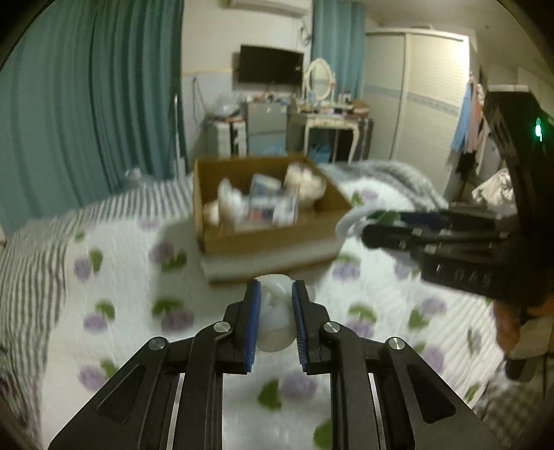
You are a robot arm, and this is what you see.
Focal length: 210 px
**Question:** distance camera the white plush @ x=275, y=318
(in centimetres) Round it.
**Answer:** 10 cm

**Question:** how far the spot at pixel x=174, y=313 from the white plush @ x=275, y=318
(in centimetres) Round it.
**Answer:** 21 cm

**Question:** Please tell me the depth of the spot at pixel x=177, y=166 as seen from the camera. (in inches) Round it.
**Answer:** 71 in

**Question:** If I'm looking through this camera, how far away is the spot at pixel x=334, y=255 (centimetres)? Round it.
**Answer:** 32 cm

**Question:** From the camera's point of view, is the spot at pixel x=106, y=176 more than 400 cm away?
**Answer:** No

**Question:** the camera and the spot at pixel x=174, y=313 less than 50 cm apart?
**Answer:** Yes

